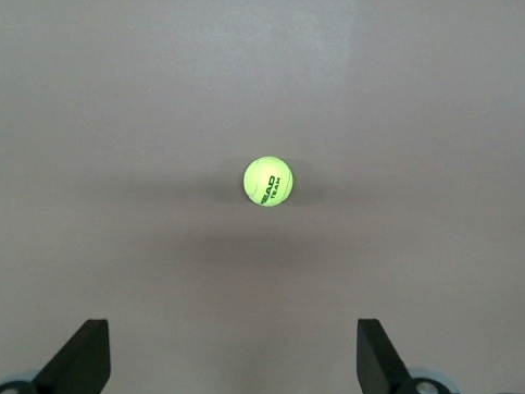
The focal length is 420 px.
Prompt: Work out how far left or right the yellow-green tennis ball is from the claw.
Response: 21 millimeters right

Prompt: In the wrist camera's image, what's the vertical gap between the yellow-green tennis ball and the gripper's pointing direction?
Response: 9 millimeters up

